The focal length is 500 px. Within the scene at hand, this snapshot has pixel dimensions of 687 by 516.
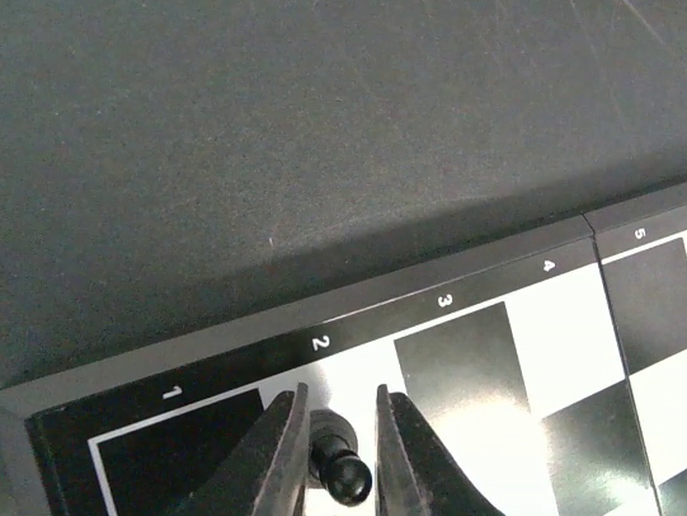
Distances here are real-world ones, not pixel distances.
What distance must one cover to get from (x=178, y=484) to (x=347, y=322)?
0.153ft

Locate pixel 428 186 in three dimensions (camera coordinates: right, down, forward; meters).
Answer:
(0.023, -0.019, 0.135)

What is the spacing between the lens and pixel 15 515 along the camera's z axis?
0.335ft

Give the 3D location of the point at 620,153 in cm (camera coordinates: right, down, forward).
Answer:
(8.8, -3.3, 15.7)

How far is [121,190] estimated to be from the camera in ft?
0.360

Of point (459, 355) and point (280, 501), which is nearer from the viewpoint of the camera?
point (280, 501)

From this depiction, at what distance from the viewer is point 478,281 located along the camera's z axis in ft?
0.397

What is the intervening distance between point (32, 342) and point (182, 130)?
0.183 ft

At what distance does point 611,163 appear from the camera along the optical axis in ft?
0.511

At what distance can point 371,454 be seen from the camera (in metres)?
0.111

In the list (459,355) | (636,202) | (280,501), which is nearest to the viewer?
(280,501)

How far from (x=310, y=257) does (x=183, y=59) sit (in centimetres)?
5.6

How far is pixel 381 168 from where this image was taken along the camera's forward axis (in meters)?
0.130

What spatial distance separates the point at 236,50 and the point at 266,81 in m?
0.010

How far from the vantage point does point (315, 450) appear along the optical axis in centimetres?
10.3

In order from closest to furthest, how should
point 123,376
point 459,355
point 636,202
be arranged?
point 123,376, point 459,355, point 636,202

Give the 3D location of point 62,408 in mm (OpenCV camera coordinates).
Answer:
(-52, 28, 91)

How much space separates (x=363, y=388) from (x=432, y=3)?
105 mm

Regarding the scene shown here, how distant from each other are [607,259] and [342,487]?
0.093 metres

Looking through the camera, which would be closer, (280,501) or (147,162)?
(280,501)

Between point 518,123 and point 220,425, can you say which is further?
point 518,123

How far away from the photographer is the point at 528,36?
147 millimetres

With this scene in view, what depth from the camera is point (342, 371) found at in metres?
0.109
